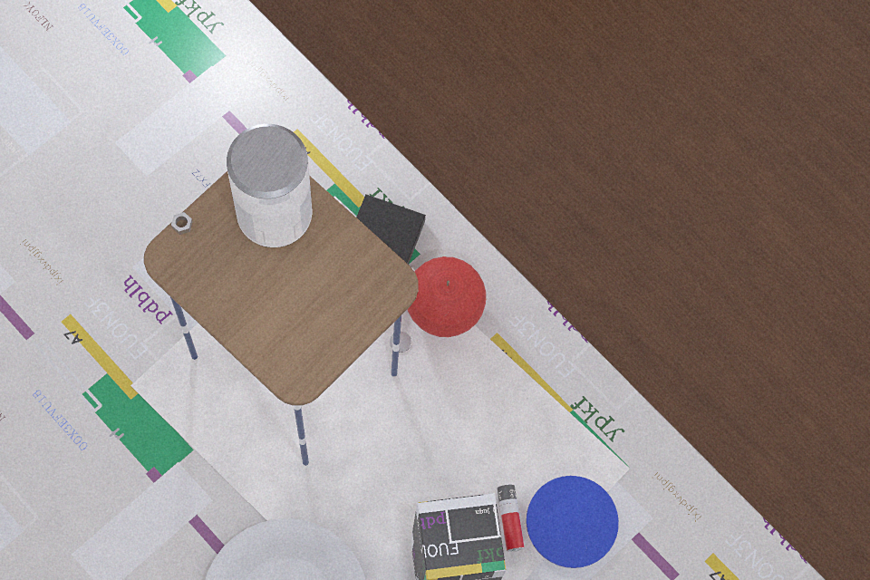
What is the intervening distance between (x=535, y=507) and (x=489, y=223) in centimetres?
96.5

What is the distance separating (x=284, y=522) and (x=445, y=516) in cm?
24.1

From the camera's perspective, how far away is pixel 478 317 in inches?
65.26

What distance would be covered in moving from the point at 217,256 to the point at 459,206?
117.6cm

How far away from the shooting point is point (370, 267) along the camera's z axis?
4.617 feet

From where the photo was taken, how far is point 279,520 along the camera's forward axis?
63.43 inches

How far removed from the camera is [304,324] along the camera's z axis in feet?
4.554

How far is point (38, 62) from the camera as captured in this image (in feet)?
5.843

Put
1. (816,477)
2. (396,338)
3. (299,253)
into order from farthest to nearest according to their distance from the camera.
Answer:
(816,477)
(396,338)
(299,253)

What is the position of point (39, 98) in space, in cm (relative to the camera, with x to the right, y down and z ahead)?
(-43.4, -21.0, 176.7)

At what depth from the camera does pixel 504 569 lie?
4.661ft

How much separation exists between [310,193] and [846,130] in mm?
1489

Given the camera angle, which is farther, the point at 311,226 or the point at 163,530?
the point at 163,530

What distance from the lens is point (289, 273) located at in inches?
55.22

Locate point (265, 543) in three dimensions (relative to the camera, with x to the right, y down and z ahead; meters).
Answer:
(-0.169, 0.253, 1.609)

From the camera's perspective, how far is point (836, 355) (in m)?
2.501

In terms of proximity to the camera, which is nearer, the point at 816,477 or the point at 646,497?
the point at 646,497
